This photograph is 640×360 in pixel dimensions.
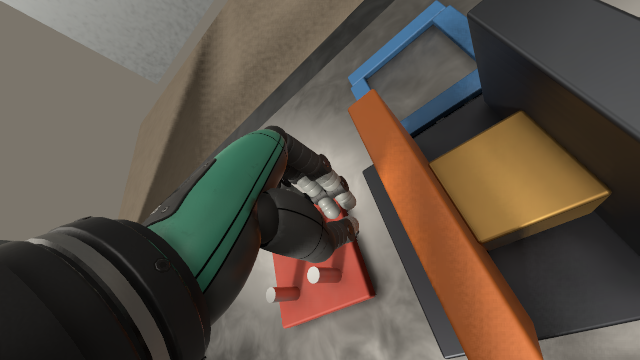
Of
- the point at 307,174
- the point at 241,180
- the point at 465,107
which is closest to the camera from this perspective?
the point at 241,180

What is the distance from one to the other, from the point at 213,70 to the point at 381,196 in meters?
3.953

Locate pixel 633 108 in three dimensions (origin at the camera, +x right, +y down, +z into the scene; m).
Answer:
(0.141, -0.032, 0.107)

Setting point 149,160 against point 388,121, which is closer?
point 388,121

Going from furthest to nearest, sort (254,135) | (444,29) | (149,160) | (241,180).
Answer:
(149,160) → (444,29) → (254,135) → (241,180)

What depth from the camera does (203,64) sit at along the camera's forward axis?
3922 millimetres

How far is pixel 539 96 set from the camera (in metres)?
0.153

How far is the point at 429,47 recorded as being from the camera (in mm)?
374

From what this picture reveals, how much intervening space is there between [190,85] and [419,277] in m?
4.735

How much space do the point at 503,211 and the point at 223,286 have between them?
7.55 inches

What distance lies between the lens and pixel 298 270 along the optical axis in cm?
37.5

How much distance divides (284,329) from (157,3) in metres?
6.531

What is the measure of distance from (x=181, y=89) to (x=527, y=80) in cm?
517.4

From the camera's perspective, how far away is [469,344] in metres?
0.117

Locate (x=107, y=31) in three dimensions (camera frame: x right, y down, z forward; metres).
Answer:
(-4.352, -3.041, 4.862)

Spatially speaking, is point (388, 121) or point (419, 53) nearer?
point (388, 121)

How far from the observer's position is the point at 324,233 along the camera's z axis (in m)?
0.121

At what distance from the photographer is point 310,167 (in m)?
0.163

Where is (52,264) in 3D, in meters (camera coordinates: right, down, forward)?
(-0.054, 0.017, 0.048)

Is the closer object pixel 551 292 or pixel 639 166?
pixel 639 166

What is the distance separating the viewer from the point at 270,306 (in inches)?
16.30

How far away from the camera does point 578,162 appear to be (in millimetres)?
157

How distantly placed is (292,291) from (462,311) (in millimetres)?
271
